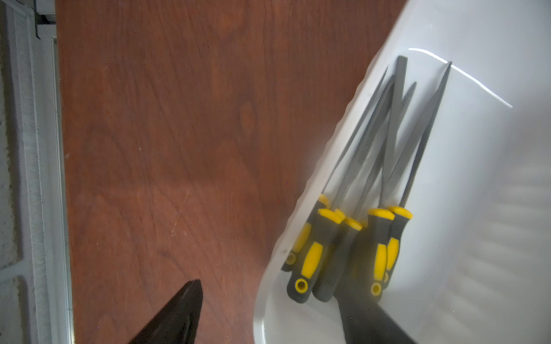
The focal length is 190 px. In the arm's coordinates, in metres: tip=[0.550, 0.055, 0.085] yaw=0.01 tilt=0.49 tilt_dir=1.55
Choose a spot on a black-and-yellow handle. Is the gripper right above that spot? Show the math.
Black-and-yellow handle: at (307, 267)
Spot straight below the gripper: (272, 238)
Error right in the picture ≈ 0.025 m
Error up in the picture ≈ -0.013 m
Picture right, in the arm's axes = (cos(yaw), sin(yaw)) = (cos(0.01), sin(0.01)) = (1.000, 0.010)
Picture up, in the arm's axes = (-sin(yaw), cos(yaw)) = (-0.010, 1.000)
Move = error right × picture right + error up × picture up = 0.025 × (1.000, 0.010) + (-0.013) × (-0.010, 1.000) = (0.025, -0.013) m
New position = tip + move = (0.550, 0.055) + (0.025, -0.013) = (0.575, 0.042) m
Length of the move = √(0.025² + (-0.013)²) = 0.028 m
Lined up (within 0.02 m)? 0.028 ≥ 0.02, so no
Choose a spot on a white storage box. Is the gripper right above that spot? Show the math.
White storage box: at (469, 289)
Spot straight below the gripper: (272, 238)
Error right in the picture ≈ 0.166 m
Error up in the picture ≈ -0.041 m
Picture right, in the arm's axes = (cos(yaw), sin(yaw)) = (cos(0.01), sin(0.01)) = (1.000, 0.010)
Picture up, in the arm's axes = (-sin(yaw), cos(yaw)) = (-0.010, 1.000)
Move = error right × picture right + error up × picture up = 0.166 × (1.000, 0.010) + (-0.041) × (-0.010, 1.000) = (0.166, -0.039) m
New position = tip + move = (0.550, 0.055) + (0.166, -0.039) = (0.716, 0.016) m
Length of the move = √(0.166² + (-0.039)²) = 0.171 m
Lined up (within 0.02 m)? 0.171 ≥ 0.02, so no
